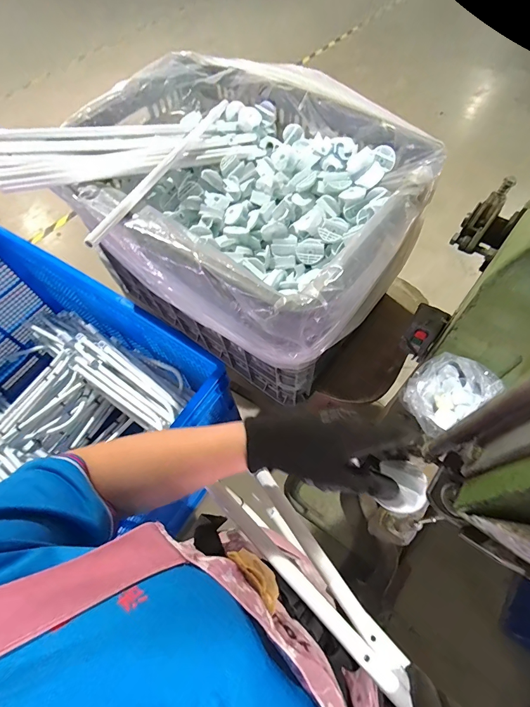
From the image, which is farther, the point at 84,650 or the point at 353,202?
the point at 353,202

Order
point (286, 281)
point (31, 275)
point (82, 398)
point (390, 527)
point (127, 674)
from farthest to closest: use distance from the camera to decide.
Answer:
1. point (31, 275)
2. point (82, 398)
3. point (286, 281)
4. point (390, 527)
5. point (127, 674)

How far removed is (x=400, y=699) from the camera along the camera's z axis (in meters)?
0.293

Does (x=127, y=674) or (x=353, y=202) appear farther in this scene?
(x=353, y=202)

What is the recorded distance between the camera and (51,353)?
156.1 cm

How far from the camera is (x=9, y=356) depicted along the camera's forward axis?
5.095ft

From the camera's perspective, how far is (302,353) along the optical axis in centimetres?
57.9

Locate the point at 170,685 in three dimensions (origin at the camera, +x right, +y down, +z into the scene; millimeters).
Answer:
(-43, 151, 163)

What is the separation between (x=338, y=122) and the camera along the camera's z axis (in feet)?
2.302

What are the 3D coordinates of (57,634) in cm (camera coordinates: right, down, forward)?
(-9.6, 12.9, 16.5)

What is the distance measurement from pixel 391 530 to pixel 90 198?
2.217 ft

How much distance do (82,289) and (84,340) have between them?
0.590ft

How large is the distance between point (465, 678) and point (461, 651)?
0.073 meters

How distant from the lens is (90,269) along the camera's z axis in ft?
7.352

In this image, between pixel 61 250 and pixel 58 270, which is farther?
pixel 61 250

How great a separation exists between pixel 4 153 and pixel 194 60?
0.481 meters

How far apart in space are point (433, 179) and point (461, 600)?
1517 millimetres

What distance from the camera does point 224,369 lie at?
87.3 centimetres

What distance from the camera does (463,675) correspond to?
125.5cm

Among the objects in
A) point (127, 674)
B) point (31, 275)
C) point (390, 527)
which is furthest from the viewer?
point (31, 275)

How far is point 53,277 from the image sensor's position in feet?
4.373

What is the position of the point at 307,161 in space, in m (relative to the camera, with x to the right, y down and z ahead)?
(0.084, -0.377, 0.705)

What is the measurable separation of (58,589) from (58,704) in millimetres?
50
